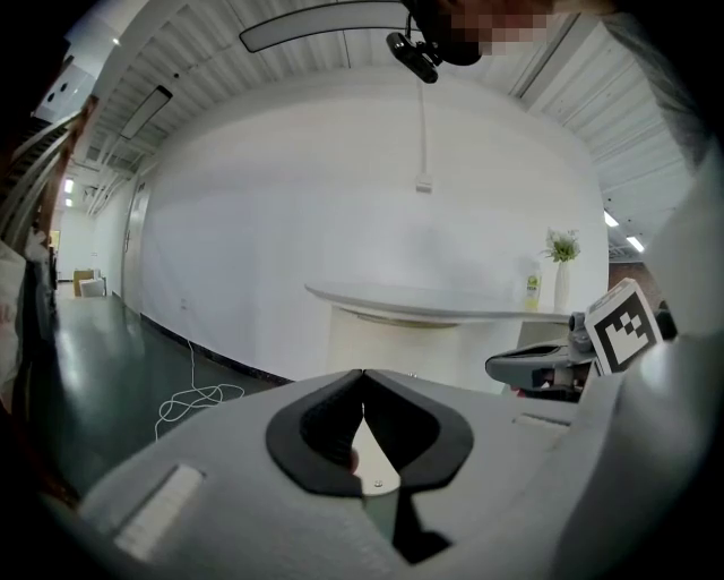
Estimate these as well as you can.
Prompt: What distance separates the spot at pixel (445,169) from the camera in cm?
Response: 80.7 centimetres

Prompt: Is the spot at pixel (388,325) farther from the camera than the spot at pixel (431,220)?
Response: no

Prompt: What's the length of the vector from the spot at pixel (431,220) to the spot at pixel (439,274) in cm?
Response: 29.3 centimetres

